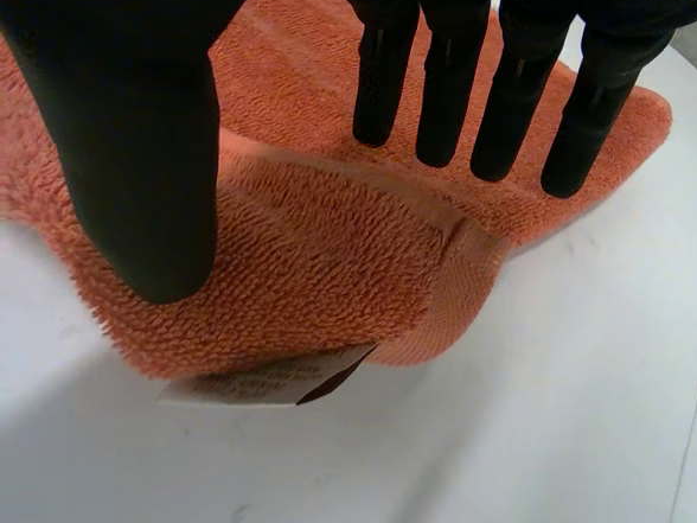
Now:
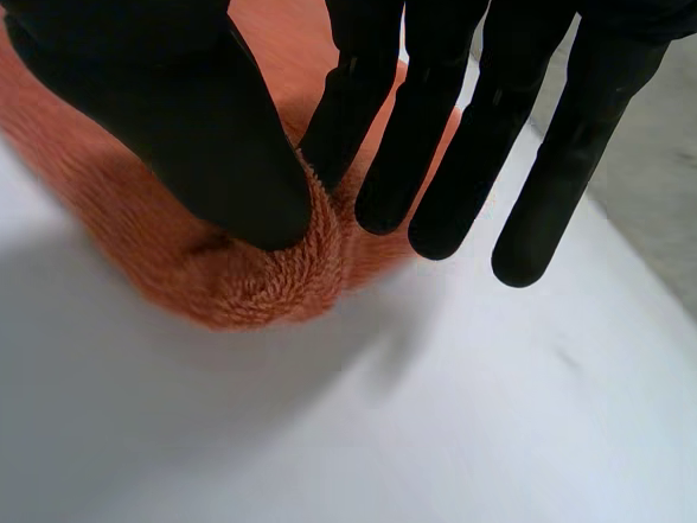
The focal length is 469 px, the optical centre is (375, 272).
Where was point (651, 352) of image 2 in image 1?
out of view
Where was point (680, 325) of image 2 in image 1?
out of view
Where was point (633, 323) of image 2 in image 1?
[683, 173]
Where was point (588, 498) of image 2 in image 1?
[550, 353]
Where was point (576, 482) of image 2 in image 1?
[537, 337]
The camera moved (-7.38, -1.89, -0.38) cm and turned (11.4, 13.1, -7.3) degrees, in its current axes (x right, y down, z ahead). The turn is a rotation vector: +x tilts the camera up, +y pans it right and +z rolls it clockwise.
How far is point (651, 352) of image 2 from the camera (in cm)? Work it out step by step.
In image 1: out of view, so can't triangulate
Depth by eye ~ 38.5 cm
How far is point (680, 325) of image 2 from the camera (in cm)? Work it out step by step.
In image 1: out of view, so can't triangulate
Depth by eye ~ 52.2 cm
